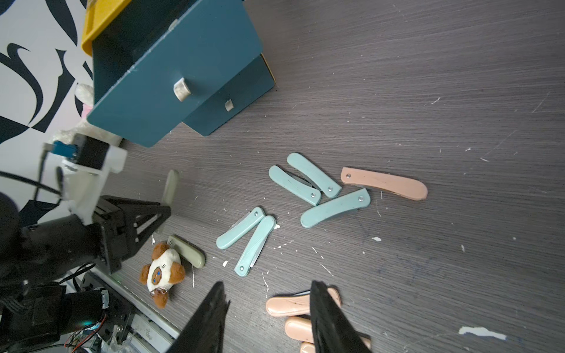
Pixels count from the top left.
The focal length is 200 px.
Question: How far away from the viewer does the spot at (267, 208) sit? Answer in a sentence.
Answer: It's roughly 32.6 cm from the lens.

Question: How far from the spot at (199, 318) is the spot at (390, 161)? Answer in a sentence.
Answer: It comes to 27.5 cm.

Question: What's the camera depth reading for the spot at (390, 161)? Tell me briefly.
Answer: 26.5 cm.

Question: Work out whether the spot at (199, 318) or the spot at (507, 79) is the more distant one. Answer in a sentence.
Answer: The spot at (507, 79) sits farther back.

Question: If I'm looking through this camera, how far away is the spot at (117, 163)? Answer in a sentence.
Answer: The camera is 23.9 cm from the spot at (117, 163).

